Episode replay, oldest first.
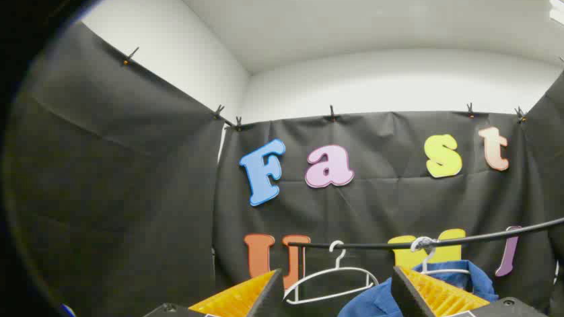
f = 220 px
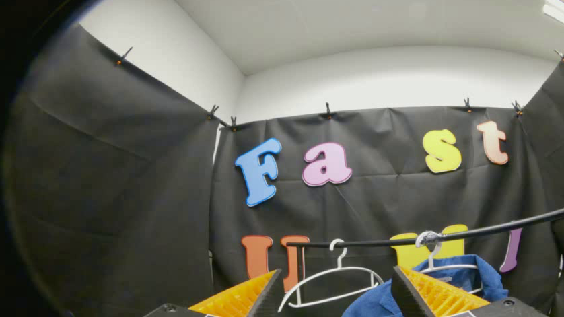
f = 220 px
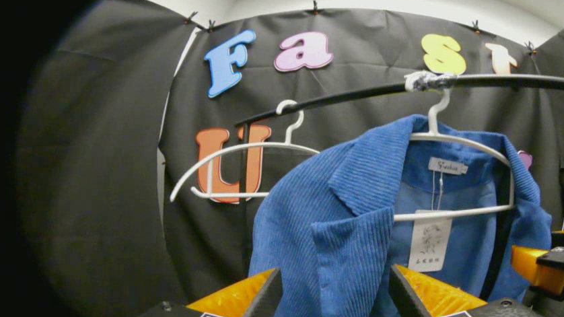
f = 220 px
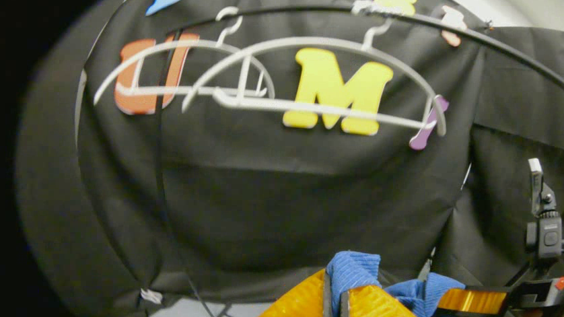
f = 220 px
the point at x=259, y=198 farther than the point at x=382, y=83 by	0.120 meters
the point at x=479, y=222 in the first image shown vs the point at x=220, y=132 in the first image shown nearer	The point at x=479, y=222 in the first image shown
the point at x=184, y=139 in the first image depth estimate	0.935 meters
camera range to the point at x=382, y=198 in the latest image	0.806 meters
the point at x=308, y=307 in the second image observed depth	0.630 meters
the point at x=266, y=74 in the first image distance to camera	2.524 meters
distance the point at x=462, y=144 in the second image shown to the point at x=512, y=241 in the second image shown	0.557 meters
